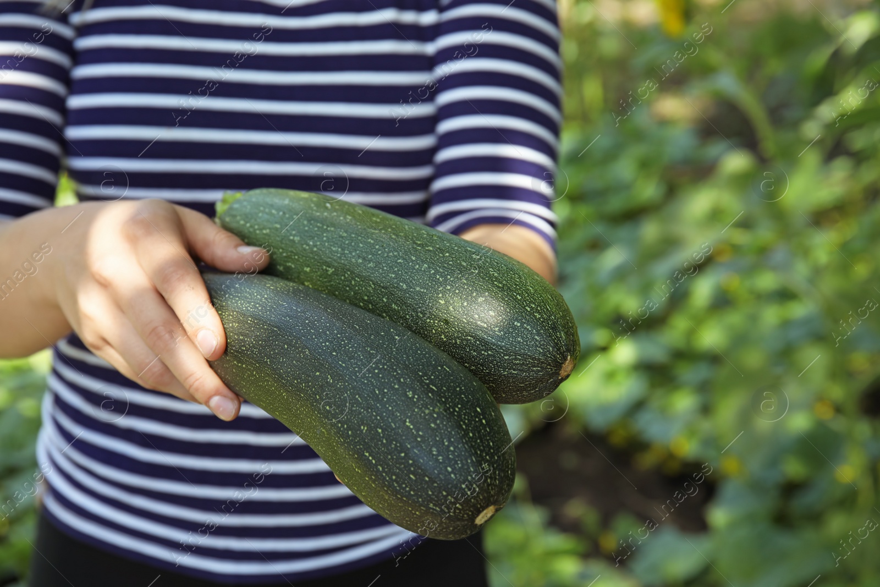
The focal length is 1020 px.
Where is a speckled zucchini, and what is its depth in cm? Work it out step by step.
Position in the image: (418, 284)
Edge pixels: (228, 197), (576, 358)
Span in the image = √((576 - 228)² + (358 - 197)²) = 383 px
True span ≈ 20.0 cm
Distance = focal length × true span / span in the image = 1020 × 20.0 / 383 = 53.3 cm
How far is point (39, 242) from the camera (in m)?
0.545
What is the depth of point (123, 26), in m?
0.616
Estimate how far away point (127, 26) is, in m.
0.616
